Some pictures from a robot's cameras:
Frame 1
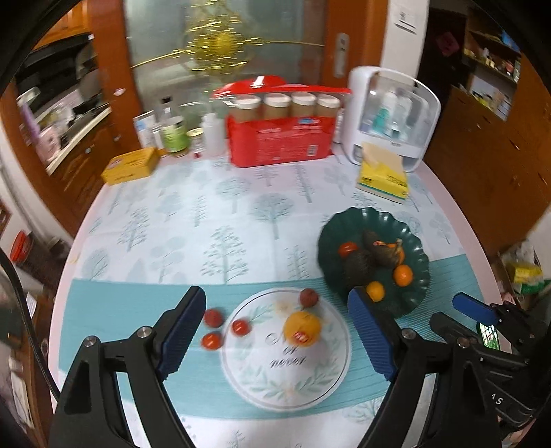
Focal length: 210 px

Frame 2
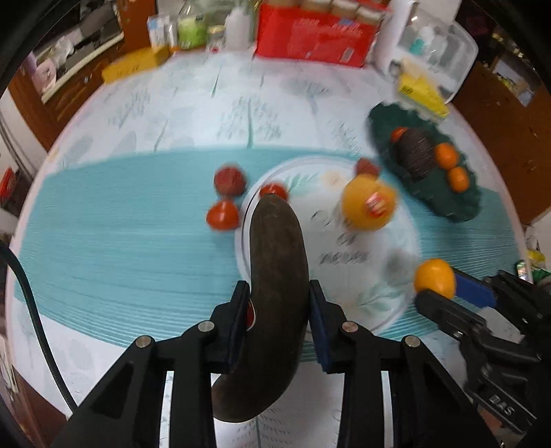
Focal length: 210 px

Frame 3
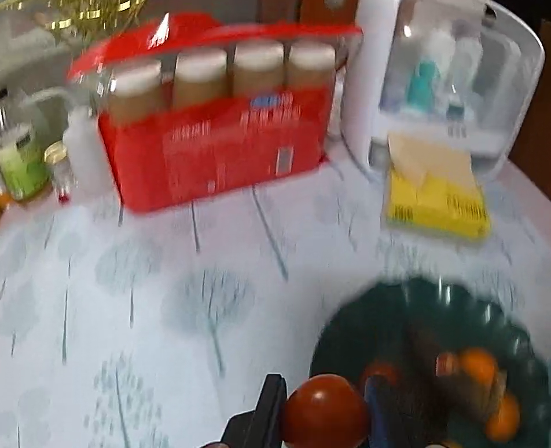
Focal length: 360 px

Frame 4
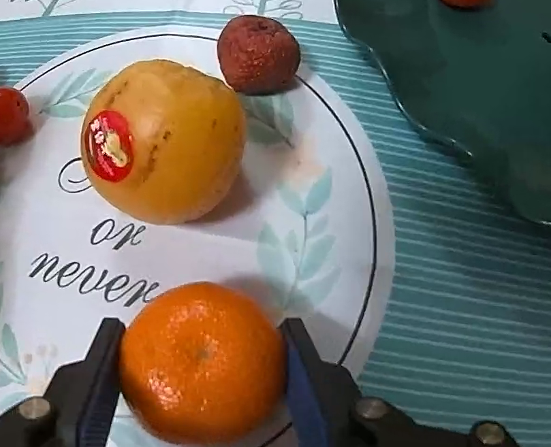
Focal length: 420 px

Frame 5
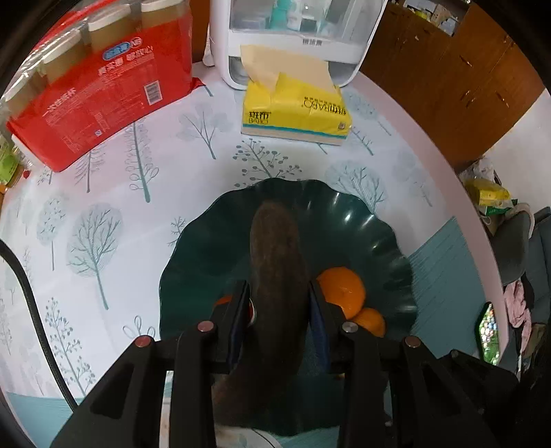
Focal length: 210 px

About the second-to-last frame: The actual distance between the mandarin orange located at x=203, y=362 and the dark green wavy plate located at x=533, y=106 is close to 16 centimetres.
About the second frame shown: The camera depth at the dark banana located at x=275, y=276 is 10 centimetres.
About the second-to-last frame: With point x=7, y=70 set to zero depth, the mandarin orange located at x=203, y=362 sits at -8 centimetres.
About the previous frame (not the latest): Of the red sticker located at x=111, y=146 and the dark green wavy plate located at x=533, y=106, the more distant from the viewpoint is the dark green wavy plate.
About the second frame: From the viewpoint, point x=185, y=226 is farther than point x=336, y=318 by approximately 10 centimetres.
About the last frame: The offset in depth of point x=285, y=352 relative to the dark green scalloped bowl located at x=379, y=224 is -11 centimetres.
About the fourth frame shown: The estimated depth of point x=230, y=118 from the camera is 11 centimetres.
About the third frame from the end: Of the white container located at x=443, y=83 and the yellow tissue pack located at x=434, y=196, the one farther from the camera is the white container.
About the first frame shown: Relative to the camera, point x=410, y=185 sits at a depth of 52 centimetres.
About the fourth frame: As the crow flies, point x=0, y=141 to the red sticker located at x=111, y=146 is 9 centimetres.
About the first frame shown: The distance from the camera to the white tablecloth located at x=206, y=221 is 43 centimetres.
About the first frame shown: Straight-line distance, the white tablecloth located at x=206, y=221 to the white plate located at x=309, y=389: 37 centimetres.
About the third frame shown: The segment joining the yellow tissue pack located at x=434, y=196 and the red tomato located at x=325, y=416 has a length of 35 centimetres.
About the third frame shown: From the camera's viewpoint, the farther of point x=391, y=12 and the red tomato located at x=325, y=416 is point x=391, y=12.
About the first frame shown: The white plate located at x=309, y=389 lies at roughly 24 centimetres from the camera.
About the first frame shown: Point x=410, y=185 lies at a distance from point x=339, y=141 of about 27 centimetres.
